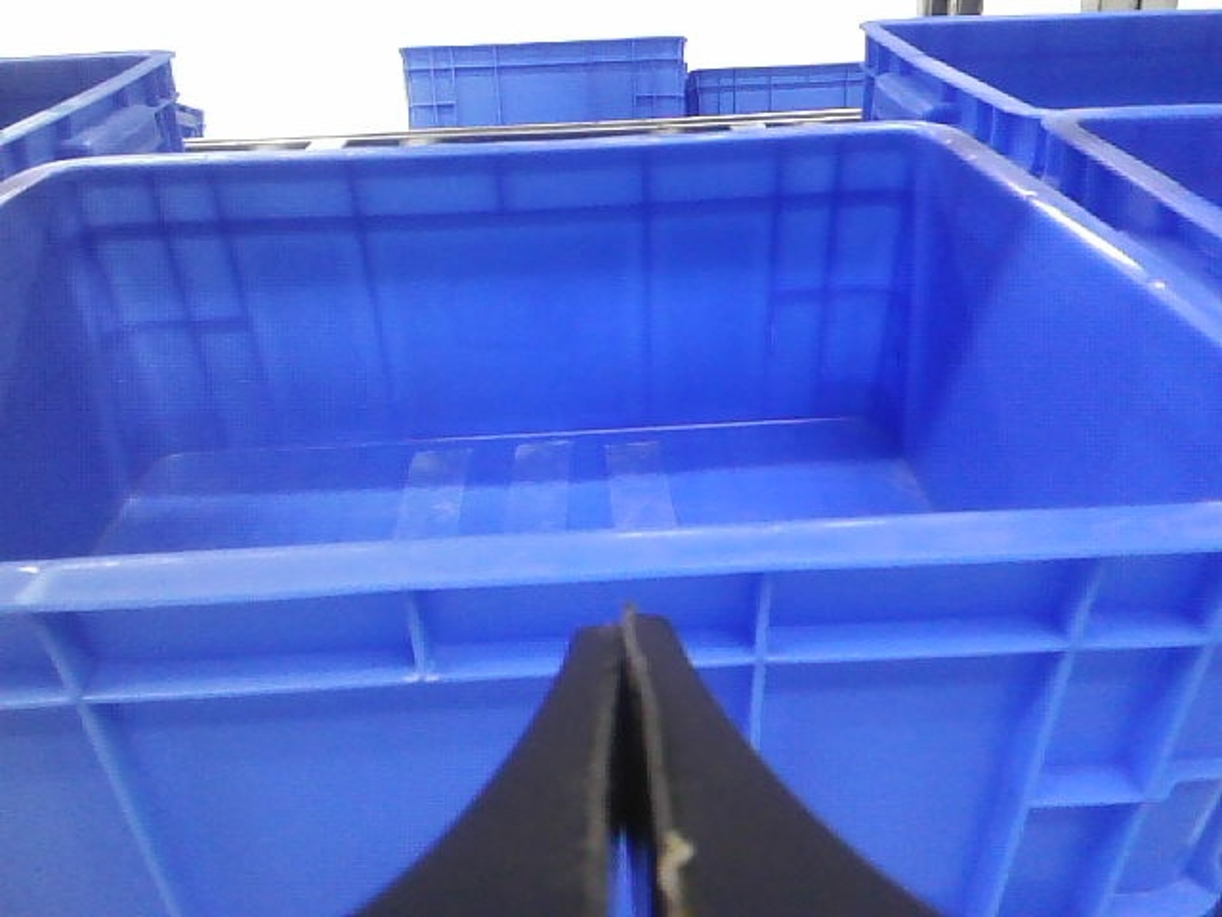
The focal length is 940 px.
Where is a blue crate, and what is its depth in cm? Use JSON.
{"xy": [617, 77], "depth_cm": 138.7}
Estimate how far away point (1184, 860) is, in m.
0.240
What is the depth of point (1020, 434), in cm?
35.6
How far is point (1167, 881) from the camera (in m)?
0.244
